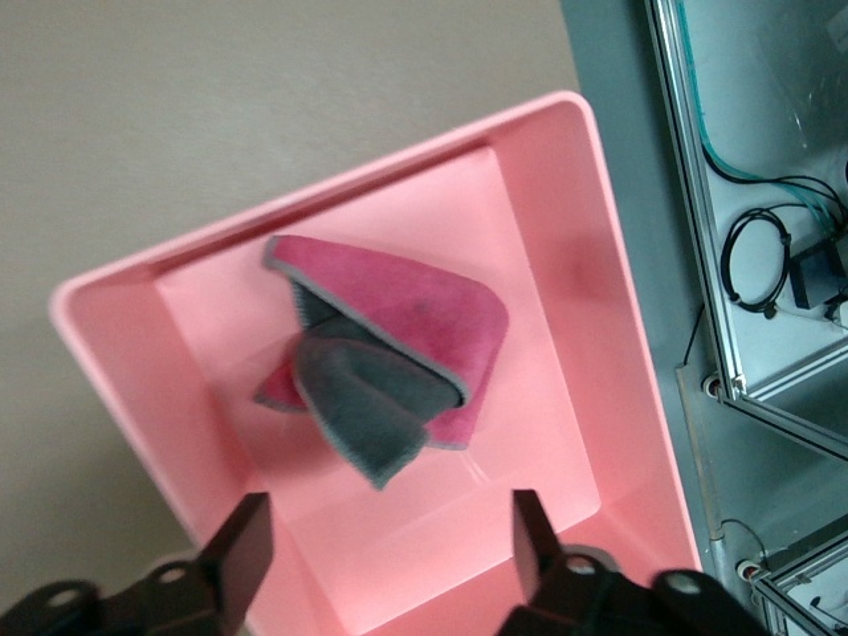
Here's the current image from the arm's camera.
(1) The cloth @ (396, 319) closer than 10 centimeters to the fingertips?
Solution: No
